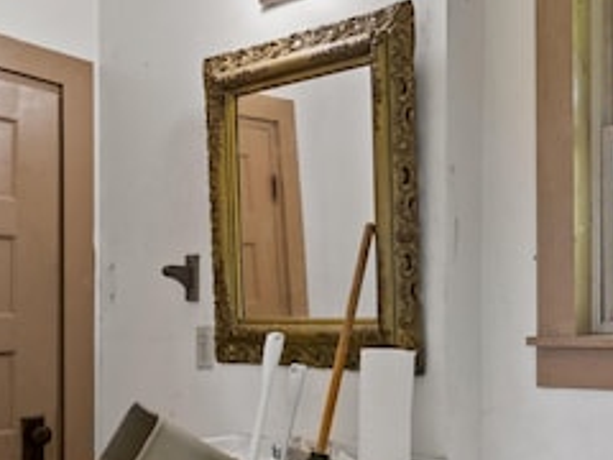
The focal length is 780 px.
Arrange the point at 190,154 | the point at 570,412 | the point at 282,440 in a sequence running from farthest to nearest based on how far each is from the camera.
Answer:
the point at 190,154, the point at 282,440, the point at 570,412

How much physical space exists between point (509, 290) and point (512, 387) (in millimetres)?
196

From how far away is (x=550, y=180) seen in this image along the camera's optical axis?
1.45 metres

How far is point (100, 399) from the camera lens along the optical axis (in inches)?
89.2

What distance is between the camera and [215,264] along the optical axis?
1940 millimetres

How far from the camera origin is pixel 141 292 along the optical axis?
2.20m

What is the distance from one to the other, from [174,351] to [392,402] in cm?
81

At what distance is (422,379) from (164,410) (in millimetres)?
822

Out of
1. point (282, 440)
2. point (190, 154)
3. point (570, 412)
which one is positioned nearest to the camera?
point (570, 412)

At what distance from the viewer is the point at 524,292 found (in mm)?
1486

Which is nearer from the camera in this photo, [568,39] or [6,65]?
[568,39]

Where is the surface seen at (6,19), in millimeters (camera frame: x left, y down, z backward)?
(718, -508, -2251)

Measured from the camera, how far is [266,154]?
1.88 metres

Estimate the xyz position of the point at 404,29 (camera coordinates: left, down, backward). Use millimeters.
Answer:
(-203, -389, -1587)

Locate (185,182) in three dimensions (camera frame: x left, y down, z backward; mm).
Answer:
(285, -108, -2098)

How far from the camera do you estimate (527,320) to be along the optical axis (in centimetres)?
148

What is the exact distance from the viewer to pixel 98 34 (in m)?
2.41

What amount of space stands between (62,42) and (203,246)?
724 millimetres

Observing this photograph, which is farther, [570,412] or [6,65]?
[6,65]

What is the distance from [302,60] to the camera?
5.85 feet

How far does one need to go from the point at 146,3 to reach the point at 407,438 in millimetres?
1413

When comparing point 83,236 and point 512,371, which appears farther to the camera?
point 83,236

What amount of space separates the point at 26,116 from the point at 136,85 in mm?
281
